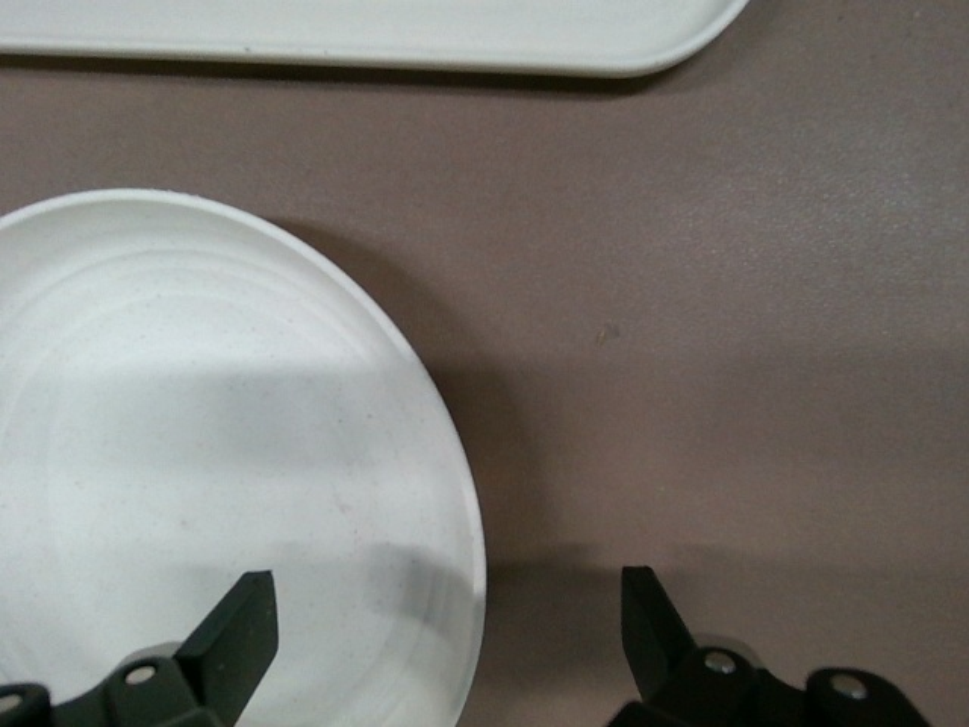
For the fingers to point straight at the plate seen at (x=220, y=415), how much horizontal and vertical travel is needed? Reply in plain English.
7.0 cm left and 4.3 cm up to line up with the plate seen at (x=220, y=415).

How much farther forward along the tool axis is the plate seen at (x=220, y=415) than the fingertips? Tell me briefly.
Close to 1.9 cm.

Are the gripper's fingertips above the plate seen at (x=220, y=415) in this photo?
No.

